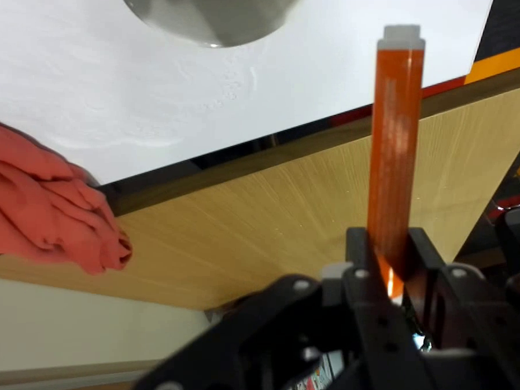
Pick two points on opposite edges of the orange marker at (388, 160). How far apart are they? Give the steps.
True size ≈ 1.5 cm
Endpoints: (371, 159), (414, 162)
Apparent size = √((414 - 371)² + (162 - 159)²) = 43 px
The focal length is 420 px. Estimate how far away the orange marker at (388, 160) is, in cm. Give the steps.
Distance = focal length × true size / apparent size = 420 × 1.5 / 43 = 14.7 cm
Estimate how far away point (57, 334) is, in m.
0.804
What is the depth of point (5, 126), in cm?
38.9
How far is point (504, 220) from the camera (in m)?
2.659
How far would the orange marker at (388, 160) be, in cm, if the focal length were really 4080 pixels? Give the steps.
Distance = focal length × true size / apparent size = 4080 × 1.5 / 43 = 142.3 cm
